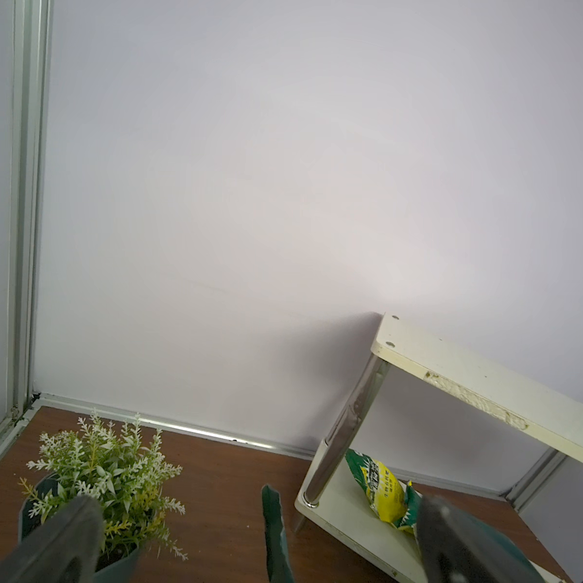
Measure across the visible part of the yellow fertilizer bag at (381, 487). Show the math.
Real span ≈ 6.2 cm
Edge pixels: (370, 505), (392, 473)
Span in the image = √((392 - 370)² + (505 - 473)²) = 39 px
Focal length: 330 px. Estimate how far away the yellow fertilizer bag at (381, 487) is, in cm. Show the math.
Depth = focal length × real span / span in the image = 330 × 6.2 / 39 = 52.5 cm
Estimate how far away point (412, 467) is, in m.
0.76
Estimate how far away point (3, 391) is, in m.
0.57
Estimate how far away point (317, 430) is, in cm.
70.3
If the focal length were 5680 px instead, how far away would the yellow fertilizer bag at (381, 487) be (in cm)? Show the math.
Depth = focal length × real span / span in the image = 5680 × 6.2 / 39 = 903.0 cm
